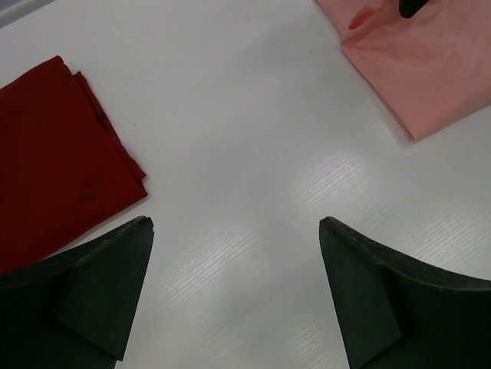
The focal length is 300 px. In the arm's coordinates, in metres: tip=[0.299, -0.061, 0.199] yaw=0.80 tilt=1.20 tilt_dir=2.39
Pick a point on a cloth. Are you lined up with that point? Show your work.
Cloth: pixel (69, 174)
Where the gripper would land if lowered straight down: (253, 255)
Offset right in the picture ≈ -0.201 m
Offset up in the picture ≈ 0.085 m
Picture right, in the arm's axes = (cos(yaw), sin(yaw)) = (cos(0.80), sin(0.80)) = (0.697, 0.717)
Picture up, in the arm's axes = (-sin(yaw), cos(yaw)) = (-0.717, 0.697)
Move = offset right × picture right + offset up × picture up = -0.201 × (0.697, 0.717) + 0.085 × (-0.717, 0.697) = (-0.201, -0.085) m
New position = tip + move = (0.299, -0.061) + (-0.201, -0.085) = (0.098, -0.146) m
Distance to move = √((-0.201)² + (-0.085)²) = 0.218 m
Lined up (within 0.02 m)? 0.218 ≥ 0.02, so no
